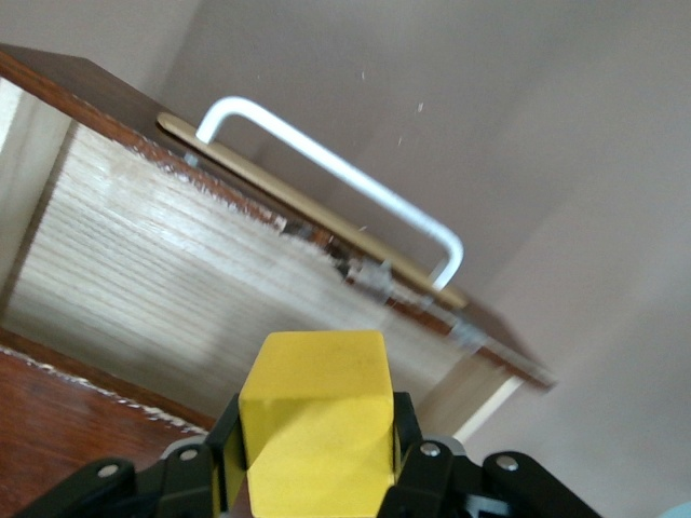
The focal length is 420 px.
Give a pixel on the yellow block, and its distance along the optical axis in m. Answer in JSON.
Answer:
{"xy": [316, 417], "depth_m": 0.129}

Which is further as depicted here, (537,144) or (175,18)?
(537,144)

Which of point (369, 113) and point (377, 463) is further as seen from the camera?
point (369, 113)

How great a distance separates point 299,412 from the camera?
0.129 meters

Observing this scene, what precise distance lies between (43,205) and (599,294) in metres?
0.496

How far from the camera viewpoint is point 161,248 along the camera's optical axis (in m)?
0.272

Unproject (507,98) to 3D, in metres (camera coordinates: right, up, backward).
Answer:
(0.136, 0.138, -0.355)

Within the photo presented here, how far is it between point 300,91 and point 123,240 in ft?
0.605

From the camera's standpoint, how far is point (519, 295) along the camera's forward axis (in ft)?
1.436

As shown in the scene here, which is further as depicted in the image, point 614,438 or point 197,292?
point 614,438

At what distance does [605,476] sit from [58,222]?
2.247 feet

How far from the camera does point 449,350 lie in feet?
1.025

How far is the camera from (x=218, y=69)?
0.339 metres

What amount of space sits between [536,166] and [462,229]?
8.6 cm

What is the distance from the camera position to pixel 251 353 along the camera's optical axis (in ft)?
1.002

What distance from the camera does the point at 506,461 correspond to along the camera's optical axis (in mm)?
105

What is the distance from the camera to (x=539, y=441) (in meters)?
0.529

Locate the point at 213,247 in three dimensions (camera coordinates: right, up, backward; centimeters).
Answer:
(-8.8, 0.9, -27.3)
